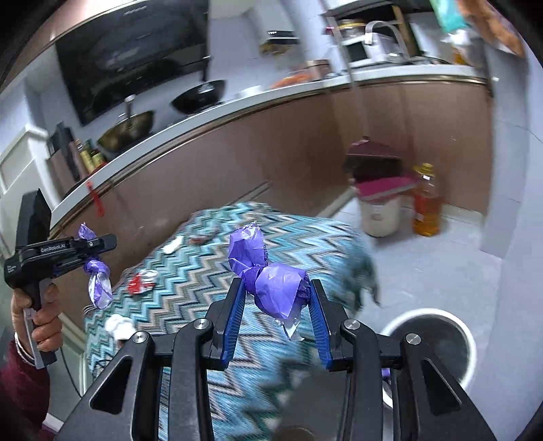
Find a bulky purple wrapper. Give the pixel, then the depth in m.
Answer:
(278, 292), 0.111 m

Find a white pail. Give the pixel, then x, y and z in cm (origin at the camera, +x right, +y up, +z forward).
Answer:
[380,217], at (49.0, 6.7, 90.1)

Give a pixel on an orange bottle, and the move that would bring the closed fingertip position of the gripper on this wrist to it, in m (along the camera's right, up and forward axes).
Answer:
(428, 204), offset (0.695, 0.164, 0.644)

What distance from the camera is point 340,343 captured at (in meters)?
0.069

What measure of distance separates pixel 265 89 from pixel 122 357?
4.703ft

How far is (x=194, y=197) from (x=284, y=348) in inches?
25.68

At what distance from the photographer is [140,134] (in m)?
0.728

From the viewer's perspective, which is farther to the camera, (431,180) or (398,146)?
(398,146)

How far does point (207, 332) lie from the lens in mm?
72

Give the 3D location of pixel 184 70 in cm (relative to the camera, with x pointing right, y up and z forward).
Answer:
(-57.8, 100.7, 92.6)

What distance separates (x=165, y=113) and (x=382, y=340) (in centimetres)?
141.0

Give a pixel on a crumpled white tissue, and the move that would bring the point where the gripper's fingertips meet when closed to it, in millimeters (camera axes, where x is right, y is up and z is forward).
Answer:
[119, 326], offset (-297, -141, 153)

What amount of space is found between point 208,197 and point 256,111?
42.2 cm

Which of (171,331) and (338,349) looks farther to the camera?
(171,331)

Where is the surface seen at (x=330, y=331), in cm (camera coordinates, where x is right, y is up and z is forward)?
(2.1, -3.9, 7.3)

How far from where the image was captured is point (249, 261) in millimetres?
132

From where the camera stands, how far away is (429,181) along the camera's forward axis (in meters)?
0.736

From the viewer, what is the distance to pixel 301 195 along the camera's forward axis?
1074 mm

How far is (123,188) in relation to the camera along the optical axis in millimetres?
563

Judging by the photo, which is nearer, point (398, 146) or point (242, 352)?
point (242, 352)

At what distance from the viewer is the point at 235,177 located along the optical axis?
0.824m
